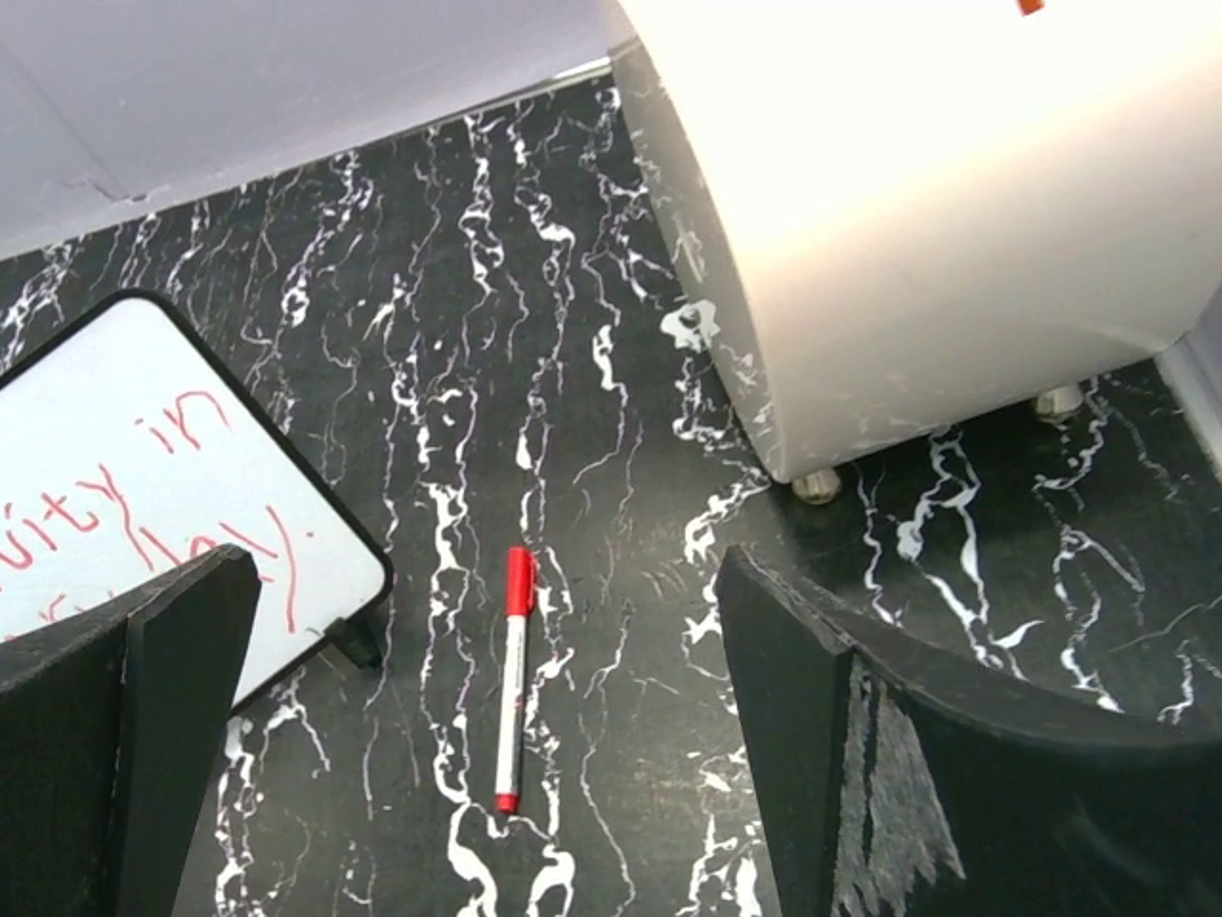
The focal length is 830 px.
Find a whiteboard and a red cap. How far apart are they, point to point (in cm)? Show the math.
Whiteboard: pixel (111, 467), depth: about 41.2 cm
Red cap: pixel (522, 564), depth: about 47.4 cm
Offset in the image plane: about 21.2 cm
Depth offset = 47.4 - 41.2 = 6.2 cm
Total distance = sqrt(offset in the image plane^2 + depth offset^2) = sqrt(21.2^2 + 6.2^2) = 22.1 cm
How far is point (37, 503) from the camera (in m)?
0.408
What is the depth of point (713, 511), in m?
0.459
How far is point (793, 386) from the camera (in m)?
0.305
